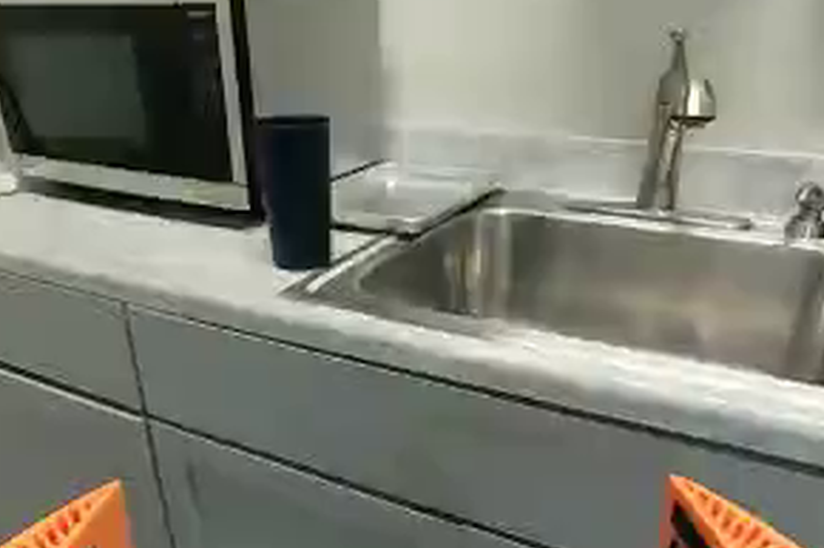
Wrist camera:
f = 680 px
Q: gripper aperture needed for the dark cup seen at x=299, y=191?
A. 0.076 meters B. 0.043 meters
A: A
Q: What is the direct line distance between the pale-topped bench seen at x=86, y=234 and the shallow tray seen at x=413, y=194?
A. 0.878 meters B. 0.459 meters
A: B
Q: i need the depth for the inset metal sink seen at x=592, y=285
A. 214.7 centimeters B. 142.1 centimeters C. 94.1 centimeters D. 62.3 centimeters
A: C
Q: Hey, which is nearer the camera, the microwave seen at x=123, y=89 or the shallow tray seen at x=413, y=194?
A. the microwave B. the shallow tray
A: A
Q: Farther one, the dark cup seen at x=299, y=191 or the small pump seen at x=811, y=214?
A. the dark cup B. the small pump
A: B
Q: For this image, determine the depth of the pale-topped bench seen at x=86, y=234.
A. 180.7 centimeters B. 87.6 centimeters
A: B
